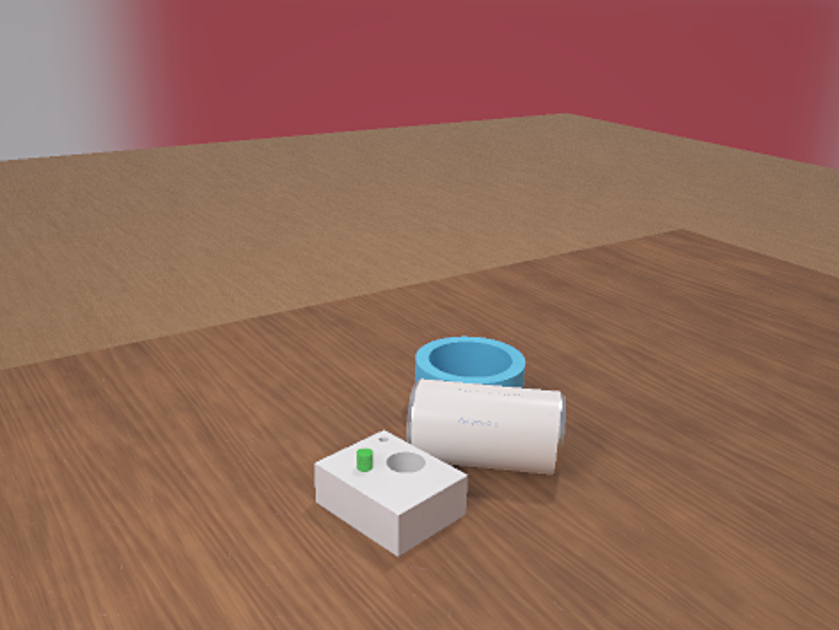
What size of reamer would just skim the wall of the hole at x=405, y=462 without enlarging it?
Approx. 29 mm
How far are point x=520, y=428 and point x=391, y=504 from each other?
Approx. 126 mm
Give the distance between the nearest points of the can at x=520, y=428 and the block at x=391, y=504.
Approx. 5 mm
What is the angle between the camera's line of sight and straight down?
Approx. 68 degrees
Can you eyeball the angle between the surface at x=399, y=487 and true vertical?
Approx. 90 degrees
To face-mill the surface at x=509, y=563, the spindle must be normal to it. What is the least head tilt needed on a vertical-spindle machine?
Approx. 0 degrees
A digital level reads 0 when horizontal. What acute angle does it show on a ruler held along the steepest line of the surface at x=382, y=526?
Approx. 90 degrees
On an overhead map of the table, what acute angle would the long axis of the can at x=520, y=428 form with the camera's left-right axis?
Approx. 9 degrees
